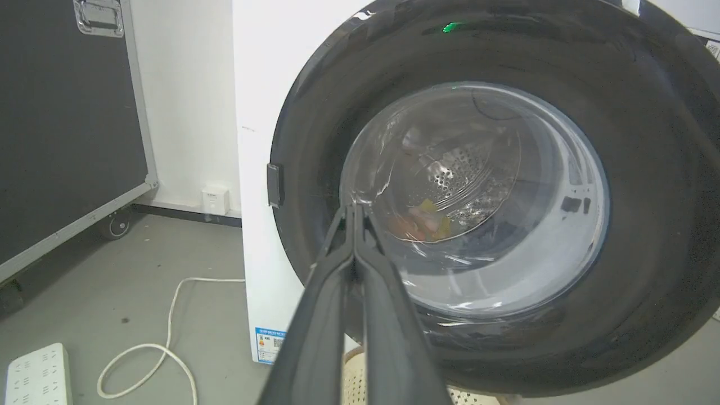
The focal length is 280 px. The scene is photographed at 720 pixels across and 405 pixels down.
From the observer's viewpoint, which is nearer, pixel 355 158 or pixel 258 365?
pixel 355 158

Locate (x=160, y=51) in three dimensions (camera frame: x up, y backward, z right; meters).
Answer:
(0.473, -0.869, -0.639)

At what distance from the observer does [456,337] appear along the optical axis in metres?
0.429

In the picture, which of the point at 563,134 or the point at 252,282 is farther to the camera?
the point at 252,282

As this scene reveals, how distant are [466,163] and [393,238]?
171 millimetres

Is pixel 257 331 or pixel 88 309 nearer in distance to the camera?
pixel 257 331

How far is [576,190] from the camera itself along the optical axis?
0.398 meters

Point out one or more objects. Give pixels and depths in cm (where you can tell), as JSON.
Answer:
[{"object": "white power strip", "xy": [36, 373]}, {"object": "black case", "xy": [68, 113], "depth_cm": 69.3}, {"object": "looping white cable", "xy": [169, 315]}]

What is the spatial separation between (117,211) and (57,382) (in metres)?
0.607

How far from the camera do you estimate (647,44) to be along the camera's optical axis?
0.248 meters

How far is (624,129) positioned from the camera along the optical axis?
307 mm

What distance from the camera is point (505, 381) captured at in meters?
0.371

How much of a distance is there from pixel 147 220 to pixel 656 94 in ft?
4.768

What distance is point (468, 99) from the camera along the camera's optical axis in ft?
1.171

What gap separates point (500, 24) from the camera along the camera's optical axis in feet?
0.905

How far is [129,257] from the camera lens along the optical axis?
2.956 ft

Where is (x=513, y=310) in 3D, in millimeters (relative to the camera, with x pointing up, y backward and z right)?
(-183, -434, 250)

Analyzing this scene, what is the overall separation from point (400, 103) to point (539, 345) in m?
0.390
